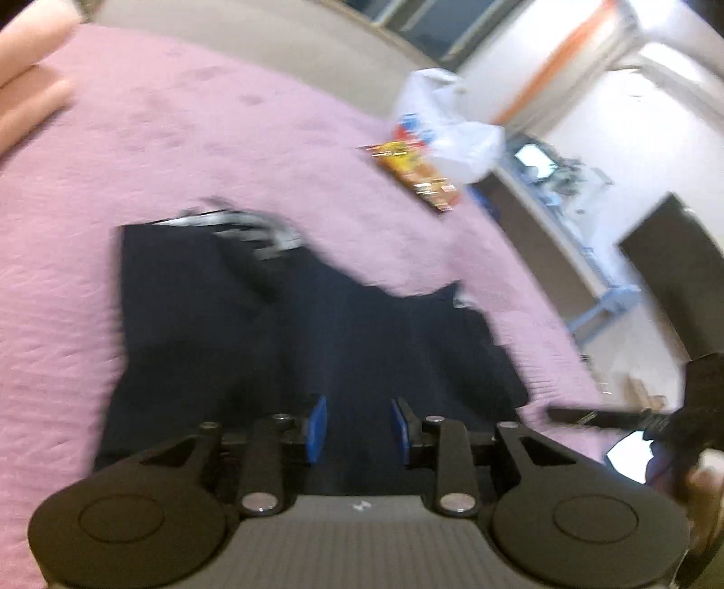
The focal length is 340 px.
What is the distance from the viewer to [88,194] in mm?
230

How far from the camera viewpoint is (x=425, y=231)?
0.62 metres

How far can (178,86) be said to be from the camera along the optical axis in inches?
18.46

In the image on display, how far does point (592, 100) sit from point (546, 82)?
0.41 m

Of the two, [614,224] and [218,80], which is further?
[614,224]

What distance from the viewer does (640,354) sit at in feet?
4.53

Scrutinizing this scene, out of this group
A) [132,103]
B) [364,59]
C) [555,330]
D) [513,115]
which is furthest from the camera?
[513,115]

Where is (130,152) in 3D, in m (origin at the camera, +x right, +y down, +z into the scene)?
(-0.267, -0.196, 0.294)

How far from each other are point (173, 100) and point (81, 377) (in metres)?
0.51

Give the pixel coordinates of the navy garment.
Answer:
(280, 335)

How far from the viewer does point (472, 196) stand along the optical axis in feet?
3.79

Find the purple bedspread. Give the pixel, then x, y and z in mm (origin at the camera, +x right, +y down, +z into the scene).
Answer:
[135,149], at (-267, -205, 304)

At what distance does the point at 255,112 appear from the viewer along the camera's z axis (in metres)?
0.56

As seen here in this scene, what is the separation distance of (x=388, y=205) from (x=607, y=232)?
70.37 inches

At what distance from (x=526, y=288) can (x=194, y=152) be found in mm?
810

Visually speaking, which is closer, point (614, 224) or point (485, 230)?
point (485, 230)

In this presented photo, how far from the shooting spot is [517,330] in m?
0.60

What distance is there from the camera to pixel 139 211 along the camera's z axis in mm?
258

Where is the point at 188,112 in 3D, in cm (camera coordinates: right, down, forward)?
(-27.4, -33.6, 42.1)
